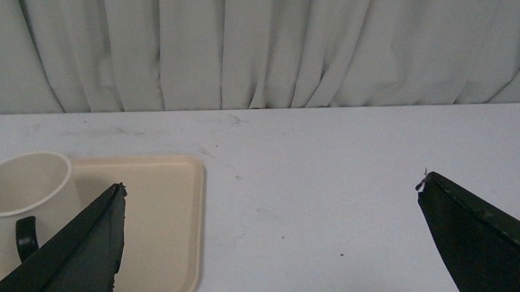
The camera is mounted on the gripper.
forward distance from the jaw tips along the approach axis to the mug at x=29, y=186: 23.1 cm.
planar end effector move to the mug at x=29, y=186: 23.6 cm to the left / 21.6 cm down.
